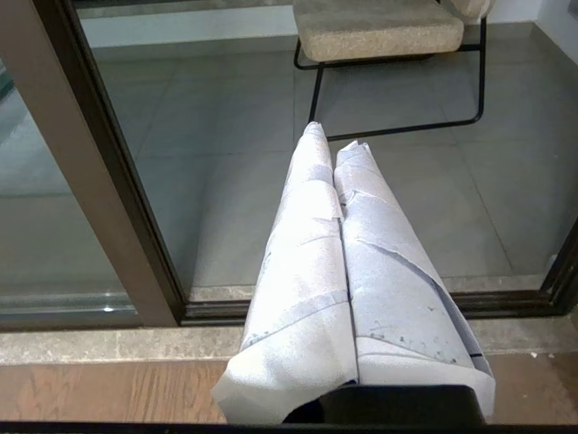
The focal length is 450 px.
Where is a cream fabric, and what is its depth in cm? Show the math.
Pixel: (370, 16)
Edge pixels: (295, 20), (443, 9)
Size in the image = √((443 − 295)² + (20 − 9)²) = 148 px
True size ≈ 52.1 cm
Depth = focal length × true size ÷ size in the image = 450 × 52.1 ÷ 148 = 158.4 cm
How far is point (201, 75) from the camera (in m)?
2.064
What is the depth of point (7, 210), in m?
1.442
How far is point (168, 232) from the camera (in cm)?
140.3
